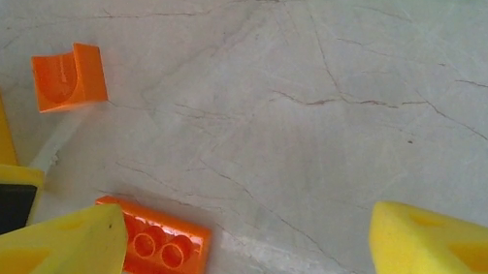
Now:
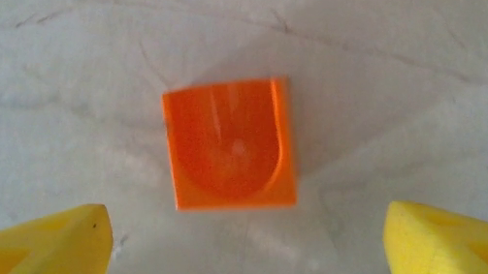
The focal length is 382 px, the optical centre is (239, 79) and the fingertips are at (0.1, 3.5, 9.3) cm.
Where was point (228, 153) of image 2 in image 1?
[60, 82]
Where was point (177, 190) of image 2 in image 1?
[39, 103]
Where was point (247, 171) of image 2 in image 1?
[66, 89]
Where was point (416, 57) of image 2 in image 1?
[166, 11]
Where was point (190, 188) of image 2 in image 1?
[45, 101]
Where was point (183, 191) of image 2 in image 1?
[42, 103]
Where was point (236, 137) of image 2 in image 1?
[63, 75]
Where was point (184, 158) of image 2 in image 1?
[42, 88]
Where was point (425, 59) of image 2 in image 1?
[170, 11]
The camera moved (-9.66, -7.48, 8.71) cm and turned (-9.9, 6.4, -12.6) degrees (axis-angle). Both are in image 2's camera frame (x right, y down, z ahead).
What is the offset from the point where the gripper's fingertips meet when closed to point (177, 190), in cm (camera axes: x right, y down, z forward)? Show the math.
In image 1: (39, 103)
Lens distortion: small
With the camera's turn undone = (39, 103) rotated by (9.9, -6.4, 12.6) degrees = (-15, -17)
Shift in y = -17 − 190 = -207 px
Pixels from centre = -17 − 79 = -96 px
Depth = (focal length × move down − pixels from centre × move ahead) / shift = (382 × (-7.48) − (-96) × 8.71) / (-207) = (-2857.36 − (-836.16)) / (-207) = -2021.2 / (-207) = 9.8 cm
Right of the camera = (x − centre x) × depth / focal length = (177 − 239) × 9.8 / 382 = -1.6 cm
Down from the camera = (y − centre y) × depth / focal length = (190 − 79) × 9.8 / 382 = 2.8 cm
Offset = (right, down, depth) − fingertips = (-1.6, 2.8, 9.8) − (0.1, 3.5, 9.3) = (-1.7, -0.7, 0.5) cm
Between the fingers? maybe
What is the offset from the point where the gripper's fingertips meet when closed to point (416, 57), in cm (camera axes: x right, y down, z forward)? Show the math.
In image 1: (166, 11)
Lens distortion: small
With the camera's turn undone = (166, 11) rotated by (9.9, -6.4, 12.6) degrees = (142, -83)
Shift in x = 142 − 416 = -274 px
Pixels from centre = 142 − 239 = -97 px
Depth = (focal length × move right − pixels from centre × move ahead) / shift = (382 × (-9.66) − (-97) × 8.71) / (-274) = (-3690.12 − (-844.87)) / (-274) = -2845.25 / (-274) = 10.4 cm
Right of the camera = (x − centre x) × depth / focal length = (416 − 239) × 10.4 / 382 = 4.8 cm
Down from the camera = (y − centre y) × depth / focal length = (57 − 79) × 10.4 / 382 = -0.6 cm
Offset = (right, down, depth) − fingertips = (4.8, -0.6, 10.4) − (0.1, 3.5, 9.3) = (4.7, -4.1, 1.1) cm
Between the fingers? no
